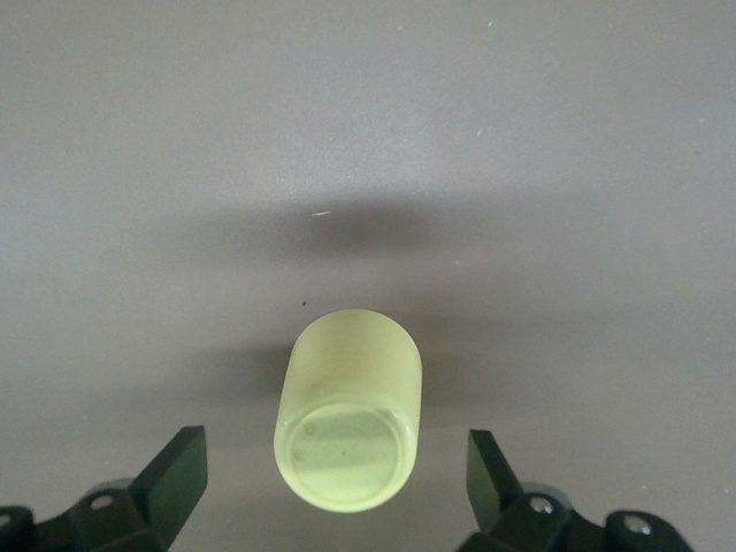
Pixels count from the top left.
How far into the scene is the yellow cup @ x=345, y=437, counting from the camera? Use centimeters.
Roughly 16.5 centimeters.
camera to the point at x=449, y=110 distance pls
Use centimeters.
Roughly 23.0 centimeters.
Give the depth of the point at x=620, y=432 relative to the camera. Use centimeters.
Somewhere near 25.9 centimeters.
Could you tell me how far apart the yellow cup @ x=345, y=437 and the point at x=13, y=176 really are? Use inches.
I get 9.0 inches.
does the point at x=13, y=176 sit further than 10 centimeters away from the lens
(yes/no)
Yes.
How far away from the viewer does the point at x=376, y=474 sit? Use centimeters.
That's 16.8 centimeters.
